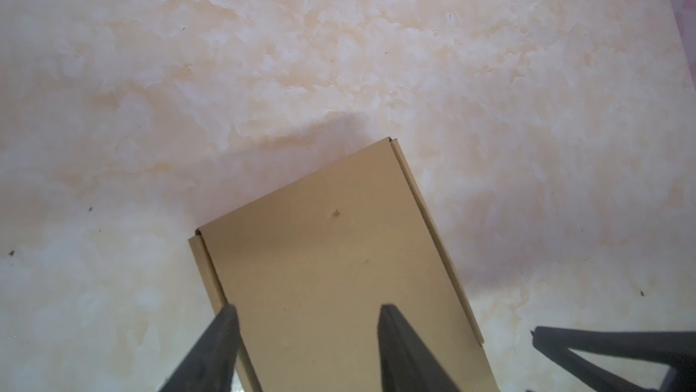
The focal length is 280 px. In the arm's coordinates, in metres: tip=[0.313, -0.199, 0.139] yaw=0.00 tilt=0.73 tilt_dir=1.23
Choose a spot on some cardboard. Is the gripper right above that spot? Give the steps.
Cardboard: at (333, 248)
Spot straight below the gripper: (265, 279)
Offset right in the image ≈ 0.044 m
Offset up in the image ≈ 0.017 m
Image right, in the arm's axes = (cos(yaw), sin(yaw)) = (cos(0.00), sin(0.00)) = (1.000, 0.000)
Image up, in the arm's axes = (-sin(yaw), cos(yaw)) = (0.000, 1.000)
Move = offset right × image right + offset up × image up = 0.044 × (1.000, 0.000) + 0.017 × (0.000, 1.000) = (0.044, 0.017) m
New position = tip + move = (0.313, -0.199) + (0.044, 0.017) = (0.357, -0.182) m
Length of the move = √(0.044² + 0.017²) = 0.047 m
Lined up (within 0.02 m)? 0.047 ≥ 0.02, so no
